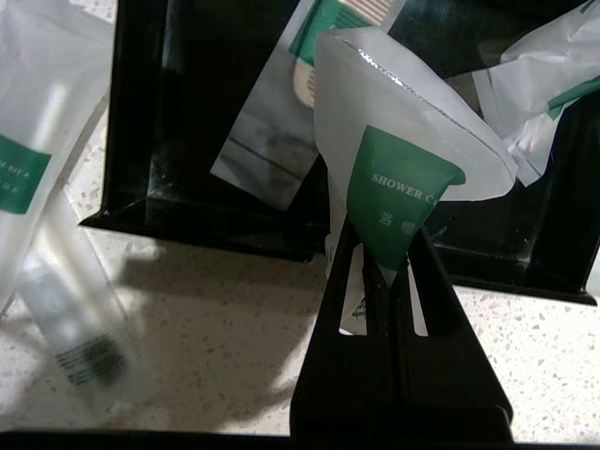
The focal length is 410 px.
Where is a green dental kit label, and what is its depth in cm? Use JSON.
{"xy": [6, 169], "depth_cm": 16.1}
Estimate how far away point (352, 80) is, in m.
0.097
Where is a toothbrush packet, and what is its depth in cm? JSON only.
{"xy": [278, 125], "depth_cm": 18.3}
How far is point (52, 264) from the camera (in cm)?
18.5
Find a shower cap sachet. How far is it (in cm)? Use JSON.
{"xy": [406, 157], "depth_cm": 9.5}
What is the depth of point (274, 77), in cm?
17.8
